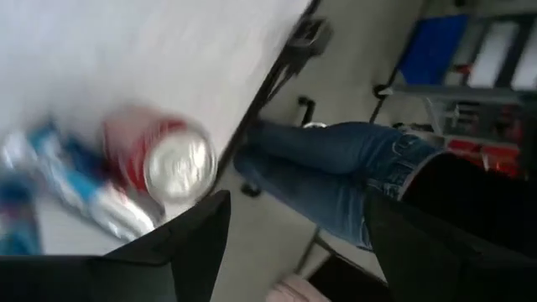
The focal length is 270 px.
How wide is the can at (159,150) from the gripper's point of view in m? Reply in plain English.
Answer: From the image, the width of the can at (159,150) is estimated at 0.054 meters.
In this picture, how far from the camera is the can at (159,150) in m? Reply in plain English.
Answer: From the viewpoint of this photo, the can at (159,150) is 0.175 meters away.
